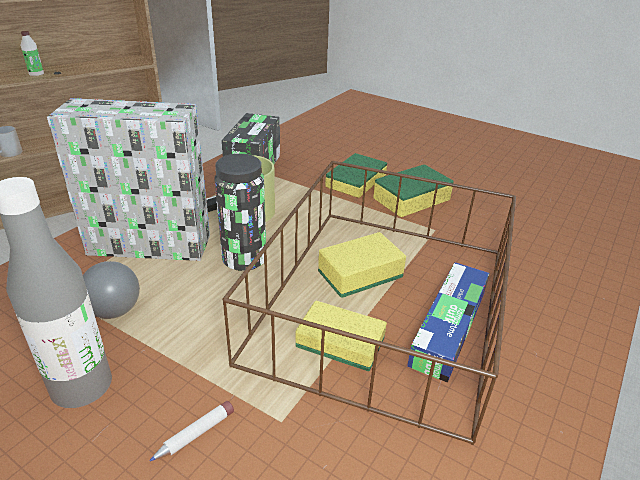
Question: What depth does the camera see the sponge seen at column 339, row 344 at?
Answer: 0.553m

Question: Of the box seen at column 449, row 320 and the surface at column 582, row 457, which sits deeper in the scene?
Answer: The box seen at column 449, row 320

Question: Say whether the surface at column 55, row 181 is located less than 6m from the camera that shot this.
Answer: Yes

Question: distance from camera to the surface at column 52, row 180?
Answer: 2.594m

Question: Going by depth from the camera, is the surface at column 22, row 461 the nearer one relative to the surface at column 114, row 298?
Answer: Yes

